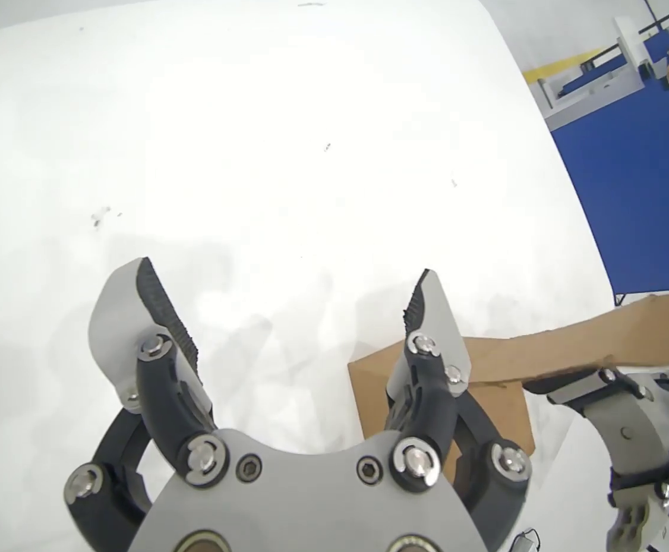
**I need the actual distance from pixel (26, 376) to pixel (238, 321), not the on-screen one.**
11.3 centimetres

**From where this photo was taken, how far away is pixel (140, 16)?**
17.0 centimetres

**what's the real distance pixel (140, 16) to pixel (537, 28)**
357.4 centimetres

